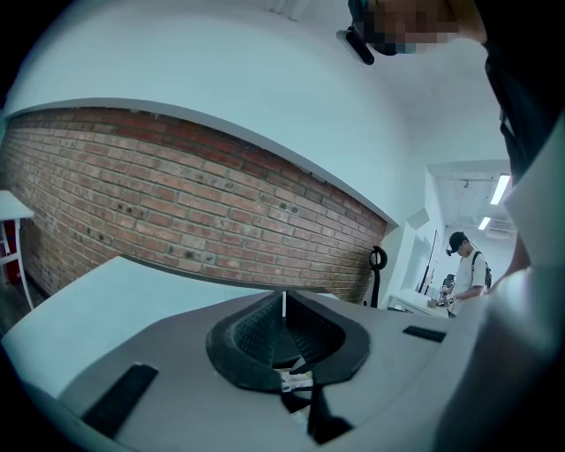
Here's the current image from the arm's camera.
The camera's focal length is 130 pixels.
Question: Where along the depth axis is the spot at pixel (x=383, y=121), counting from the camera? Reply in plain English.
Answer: From the lens, the spot at pixel (x=383, y=121) is about 81.2cm away.

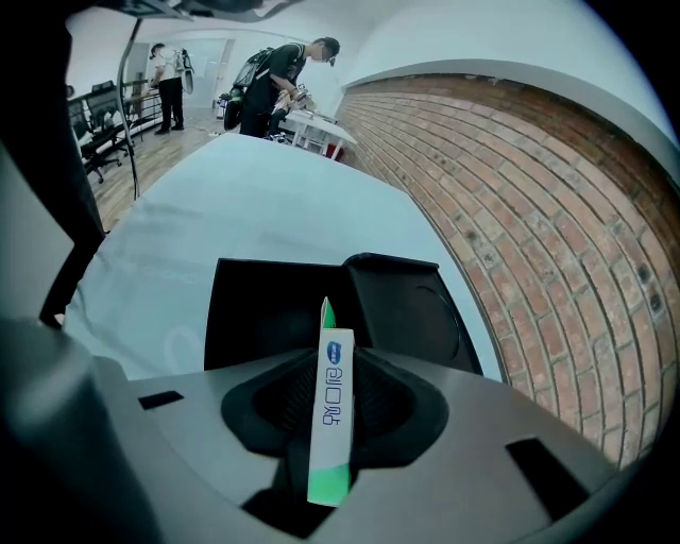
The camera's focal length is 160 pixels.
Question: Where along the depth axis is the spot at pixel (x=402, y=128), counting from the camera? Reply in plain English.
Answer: From the lens, the spot at pixel (x=402, y=128) is about 76.8cm away.

